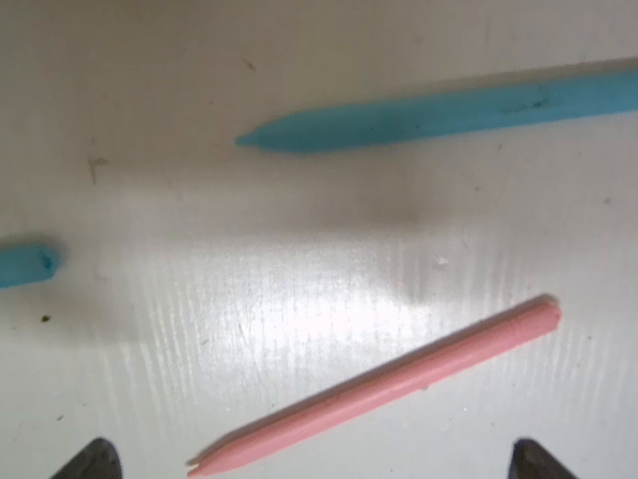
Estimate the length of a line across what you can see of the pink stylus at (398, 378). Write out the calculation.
Actual span ≈ 12.2 cm
Edge pixels: (190, 471), (559, 308)
Apparent span = √((559 − 190)² + (471 − 308)²) = 403 px
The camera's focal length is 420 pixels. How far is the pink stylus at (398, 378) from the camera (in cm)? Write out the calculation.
Depth = focal length × actual span / apparent span = 420 × 12.2 / 403 = 12.7 cm
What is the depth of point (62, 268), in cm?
10.5
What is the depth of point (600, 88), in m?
0.099
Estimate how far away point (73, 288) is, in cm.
10.7
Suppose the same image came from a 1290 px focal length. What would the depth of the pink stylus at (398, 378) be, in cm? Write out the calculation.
Depth = focal length × actual span / apparent span = 1290 × 12.2 / 403 = 39.1 cm
